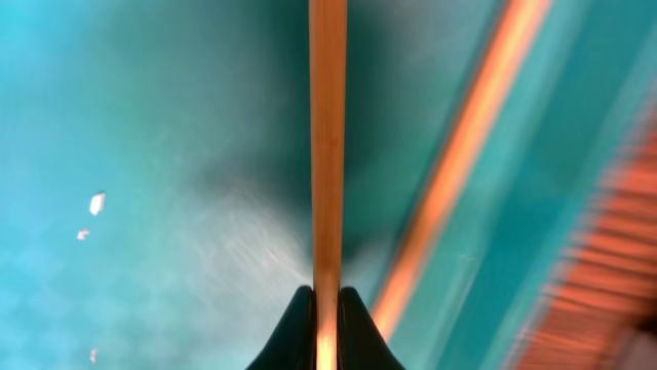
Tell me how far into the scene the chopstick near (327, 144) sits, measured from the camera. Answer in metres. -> 0.086 m.
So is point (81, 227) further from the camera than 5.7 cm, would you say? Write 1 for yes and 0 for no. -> 1
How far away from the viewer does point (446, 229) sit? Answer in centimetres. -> 9.9 cm.
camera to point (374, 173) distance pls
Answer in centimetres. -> 9.1 cm.
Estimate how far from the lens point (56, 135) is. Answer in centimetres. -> 8.9 cm.
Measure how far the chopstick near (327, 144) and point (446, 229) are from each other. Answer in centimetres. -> 4.4 cm.
